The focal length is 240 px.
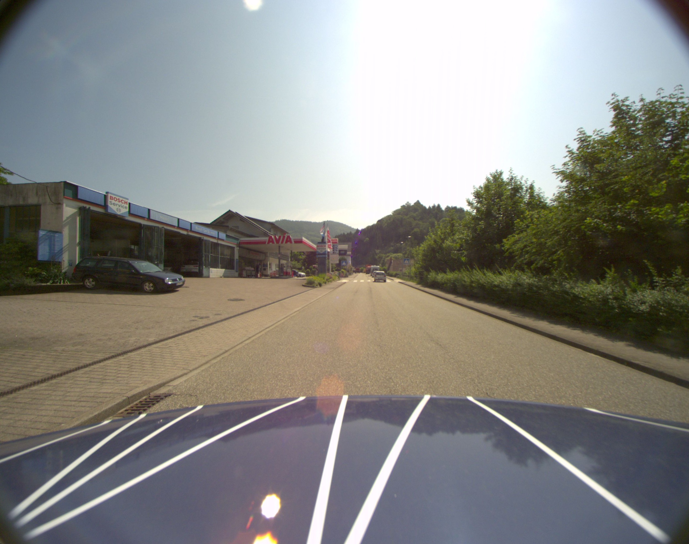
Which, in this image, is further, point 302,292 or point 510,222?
point 302,292

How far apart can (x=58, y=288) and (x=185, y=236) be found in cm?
1443

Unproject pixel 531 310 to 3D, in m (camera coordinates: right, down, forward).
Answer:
(6.51, 1.27, 8.47)

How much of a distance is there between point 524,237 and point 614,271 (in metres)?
3.03

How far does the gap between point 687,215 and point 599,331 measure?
11.6 ft

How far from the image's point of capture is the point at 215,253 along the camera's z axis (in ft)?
92.1

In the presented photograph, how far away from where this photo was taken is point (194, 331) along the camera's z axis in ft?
21.8

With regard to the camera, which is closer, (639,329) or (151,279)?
(639,329)

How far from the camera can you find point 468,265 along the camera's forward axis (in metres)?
16.5

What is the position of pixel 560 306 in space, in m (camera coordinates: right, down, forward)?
(6.28, 0.92, 7.08)

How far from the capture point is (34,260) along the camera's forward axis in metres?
12.1

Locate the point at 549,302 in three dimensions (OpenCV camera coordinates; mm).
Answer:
(6256, 858, 7440)

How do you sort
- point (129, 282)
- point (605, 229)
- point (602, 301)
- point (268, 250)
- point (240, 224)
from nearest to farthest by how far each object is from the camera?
point (602, 301) < point (605, 229) < point (129, 282) < point (268, 250) < point (240, 224)

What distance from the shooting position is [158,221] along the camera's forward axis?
17.8 m

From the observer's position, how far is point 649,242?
6200 mm

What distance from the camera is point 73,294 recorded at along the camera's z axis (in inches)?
414

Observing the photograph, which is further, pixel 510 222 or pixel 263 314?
pixel 510 222

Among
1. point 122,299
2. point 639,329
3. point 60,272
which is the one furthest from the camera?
point 60,272

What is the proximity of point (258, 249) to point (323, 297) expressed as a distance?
66.0 feet

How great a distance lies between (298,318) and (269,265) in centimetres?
3001

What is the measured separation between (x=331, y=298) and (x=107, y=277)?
1088cm

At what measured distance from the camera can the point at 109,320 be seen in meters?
7.12

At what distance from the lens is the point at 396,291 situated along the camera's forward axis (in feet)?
66.6
